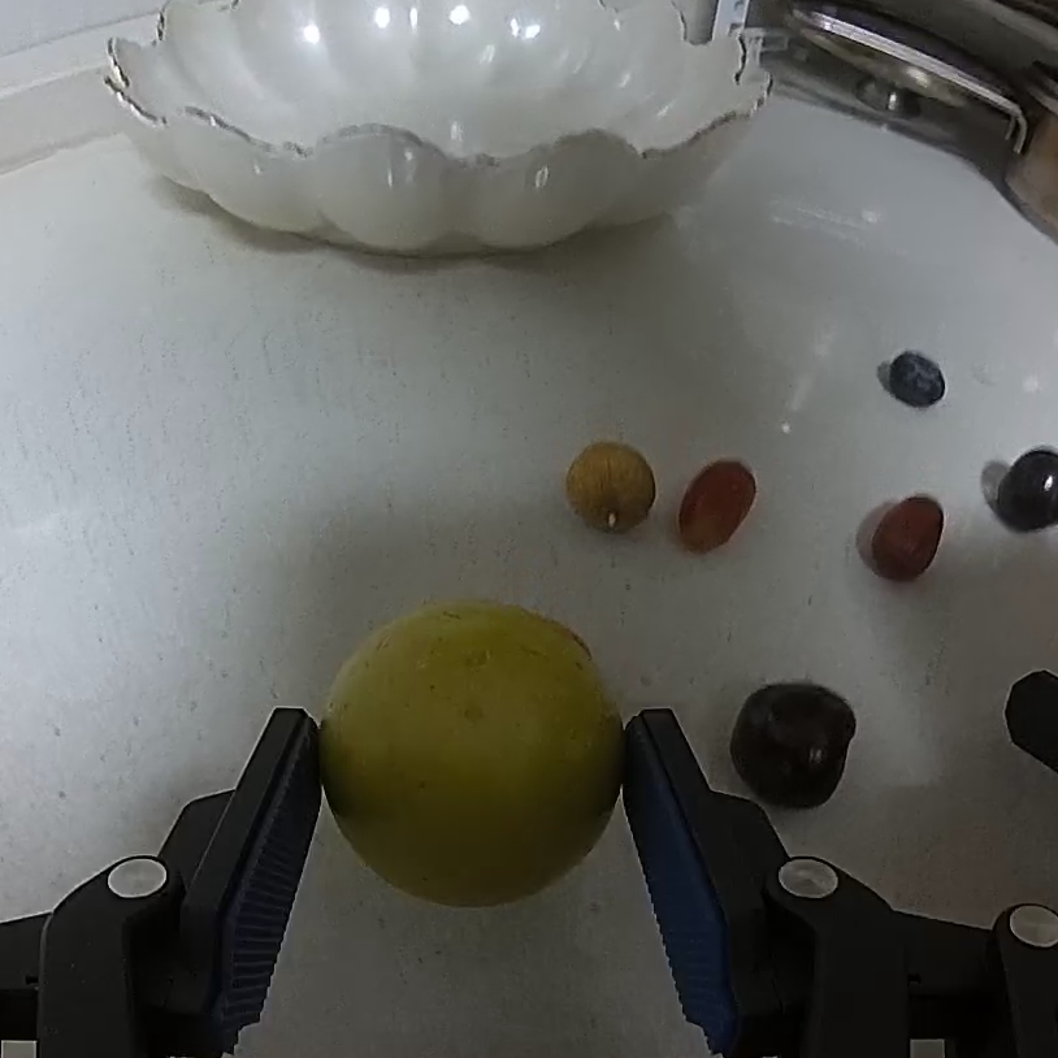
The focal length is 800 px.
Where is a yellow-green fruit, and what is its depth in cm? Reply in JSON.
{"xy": [468, 733], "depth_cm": 10.0}
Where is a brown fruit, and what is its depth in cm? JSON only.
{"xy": [722, 493], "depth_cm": 20.7}
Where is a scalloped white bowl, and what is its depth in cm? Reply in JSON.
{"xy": [360, 129], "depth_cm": 20.6}
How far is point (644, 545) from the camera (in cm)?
21.0
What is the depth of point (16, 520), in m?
0.204
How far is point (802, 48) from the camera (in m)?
0.533
